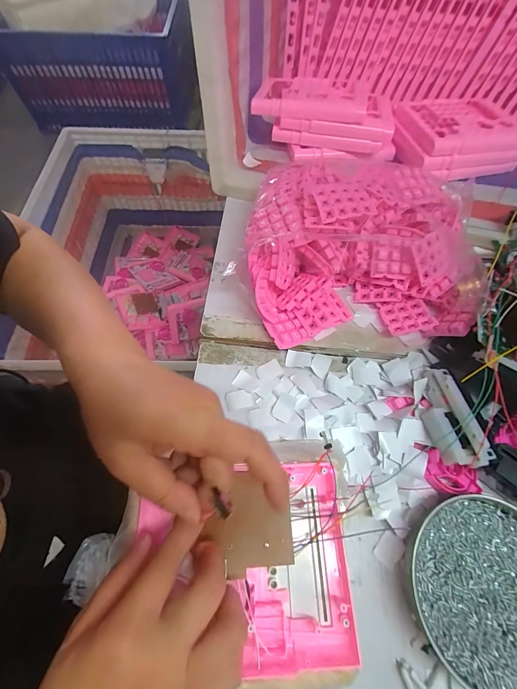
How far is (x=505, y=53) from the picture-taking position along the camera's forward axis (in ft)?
1.524

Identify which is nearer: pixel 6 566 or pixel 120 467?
pixel 120 467

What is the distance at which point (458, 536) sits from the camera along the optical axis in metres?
0.271

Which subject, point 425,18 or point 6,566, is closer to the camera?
point 6,566

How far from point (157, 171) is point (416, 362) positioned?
108.5cm

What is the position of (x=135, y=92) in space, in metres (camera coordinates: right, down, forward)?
(-0.598, -1.228, 1.462)

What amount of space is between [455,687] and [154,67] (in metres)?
2.001

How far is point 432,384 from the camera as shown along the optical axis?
1.039ft

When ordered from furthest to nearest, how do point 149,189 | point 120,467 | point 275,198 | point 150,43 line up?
point 150,43
point 149,189
point 275,198
point 120,467

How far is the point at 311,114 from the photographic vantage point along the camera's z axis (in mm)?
421

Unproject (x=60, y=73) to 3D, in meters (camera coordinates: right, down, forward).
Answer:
(-0.944, -1.291, 1.430)

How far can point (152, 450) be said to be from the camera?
178 mm

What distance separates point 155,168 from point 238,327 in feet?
3.177

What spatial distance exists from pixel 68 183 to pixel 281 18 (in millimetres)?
856

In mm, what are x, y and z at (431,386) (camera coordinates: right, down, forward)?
(182, 44, 316)

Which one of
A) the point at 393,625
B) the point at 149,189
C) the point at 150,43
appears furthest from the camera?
the point at 150,43

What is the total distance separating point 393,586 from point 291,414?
0.170 meters

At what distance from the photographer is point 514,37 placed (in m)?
0.451

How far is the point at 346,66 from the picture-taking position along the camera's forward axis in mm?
521

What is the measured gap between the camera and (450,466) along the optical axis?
0.944 feet

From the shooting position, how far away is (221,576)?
0.629ft

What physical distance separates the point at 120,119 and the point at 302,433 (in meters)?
1.953

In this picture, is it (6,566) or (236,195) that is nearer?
(6,566)
